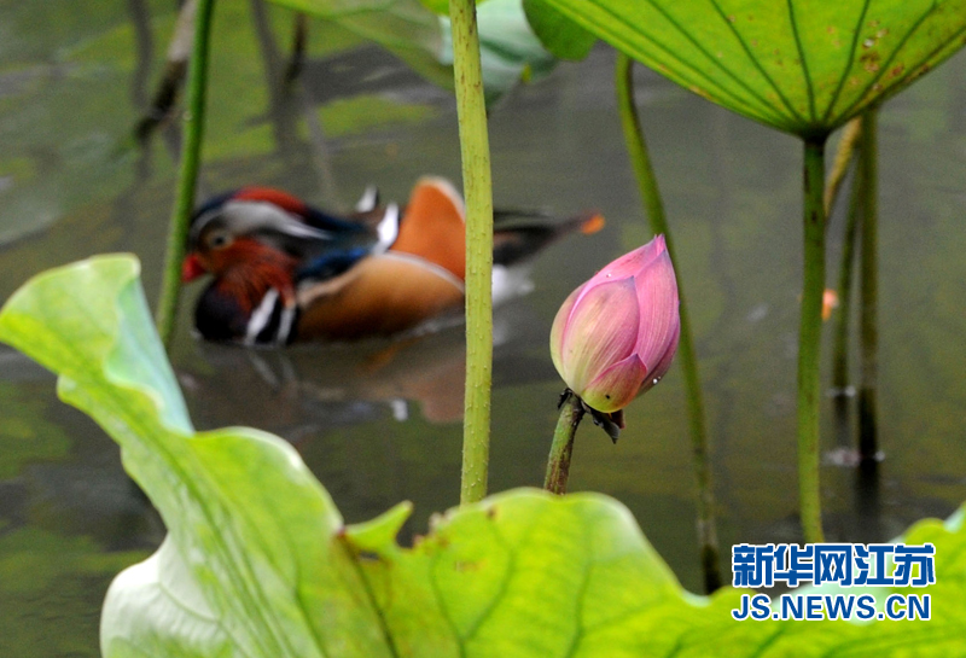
Measured point to point, the tall green stalk near [687, 339] and the mandarin duck near [345, 265] are 2 ft apart.
In camera coordinates, point [923, 320] has a depth of 4 ft.
The mandarin duck lies at roughly 5 ft from the camera.
Relative to the camera, point [430, 459] sits at a depth of 4 ft.
When point [543, 412] and the tall green stalk near [687, 339] are compared by camera distance, the farther is point [543, 412].
